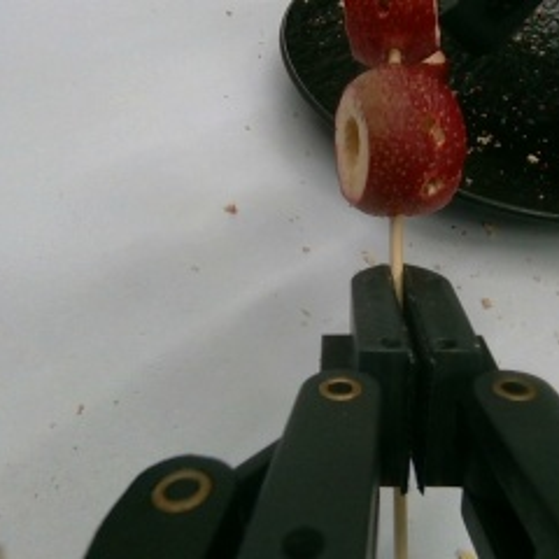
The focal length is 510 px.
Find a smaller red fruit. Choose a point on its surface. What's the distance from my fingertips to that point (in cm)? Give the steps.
Where the fingertips would meet: at (386, 313), depth ≈ 11.4 cm
Smaller red fruit: at (399, 115), depth ≈ 7.7 cm
Ahead = object depth − fingertip depth = 7.7 − 11.4 = -3.7 cm
Right of the fingertips ≈ -0.1 cm
Down from the fingertips ≈ -3.3 cm
Distance = √(ahead² + right² + down²) = √((-3.7)² + (-0.1)² + (-3.3)²) = 5.0 cm
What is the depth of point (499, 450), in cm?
6.2
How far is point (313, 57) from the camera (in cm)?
21.8
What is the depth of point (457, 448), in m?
0.078
